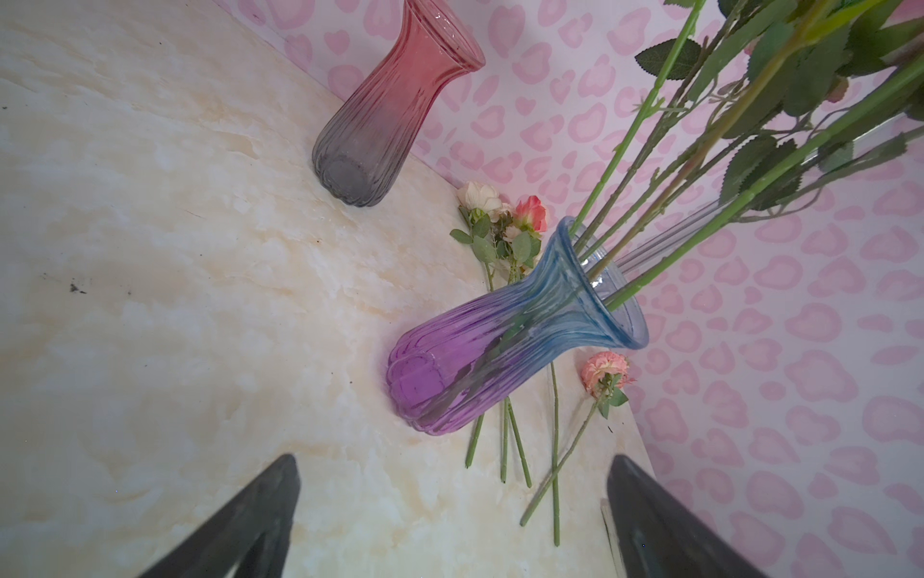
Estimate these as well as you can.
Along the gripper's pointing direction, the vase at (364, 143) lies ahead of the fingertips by 342 mm.
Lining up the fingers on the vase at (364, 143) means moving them 93 mm left and 61 mm up.
